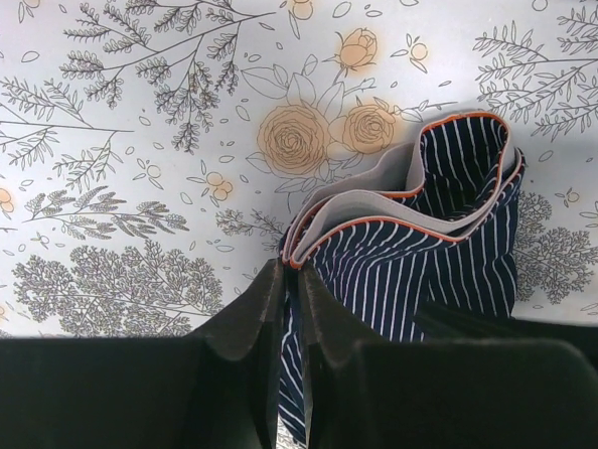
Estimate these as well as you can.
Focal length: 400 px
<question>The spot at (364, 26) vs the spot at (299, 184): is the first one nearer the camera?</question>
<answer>yes</answer>
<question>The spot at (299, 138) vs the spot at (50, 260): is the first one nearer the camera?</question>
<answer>yes</answer>
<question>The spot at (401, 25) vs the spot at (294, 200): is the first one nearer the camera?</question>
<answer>yes</answer>
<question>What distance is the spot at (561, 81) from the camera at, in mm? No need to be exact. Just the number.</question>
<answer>191</answer>
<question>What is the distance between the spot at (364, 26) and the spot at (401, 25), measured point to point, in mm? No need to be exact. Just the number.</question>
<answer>17</answer>
